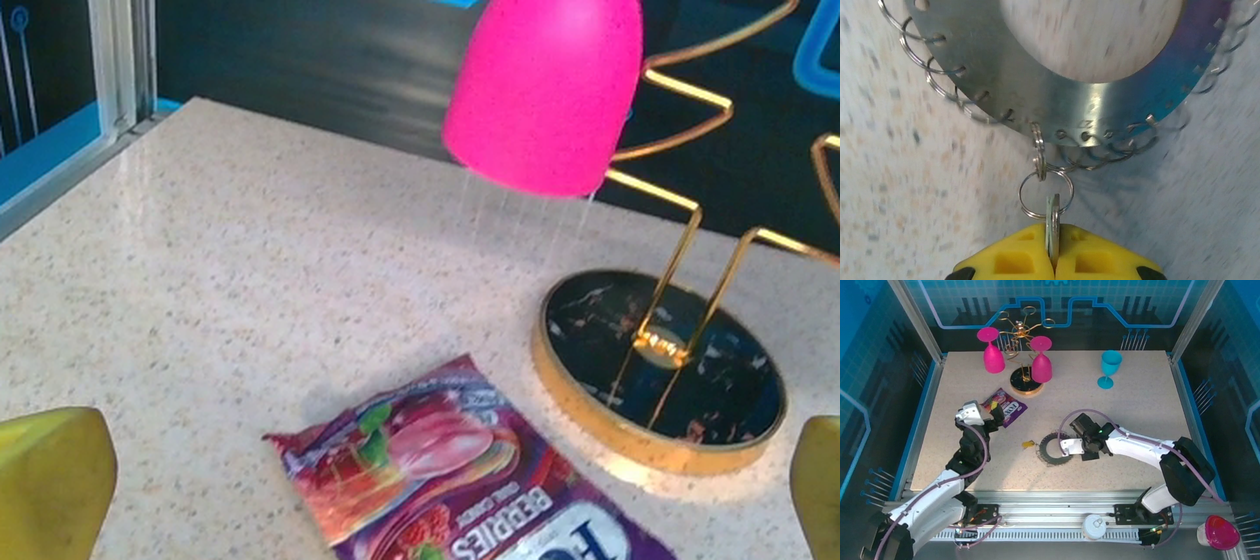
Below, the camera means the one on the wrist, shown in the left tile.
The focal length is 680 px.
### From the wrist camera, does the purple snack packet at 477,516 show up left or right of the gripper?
right

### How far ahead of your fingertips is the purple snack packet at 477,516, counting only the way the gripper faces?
5.1 inches

